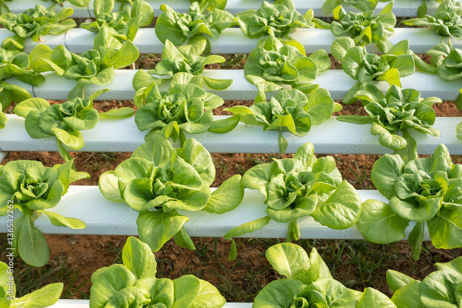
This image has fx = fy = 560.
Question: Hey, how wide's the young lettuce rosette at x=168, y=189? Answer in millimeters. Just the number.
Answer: 240

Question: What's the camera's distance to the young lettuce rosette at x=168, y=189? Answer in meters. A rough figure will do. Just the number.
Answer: 0.91

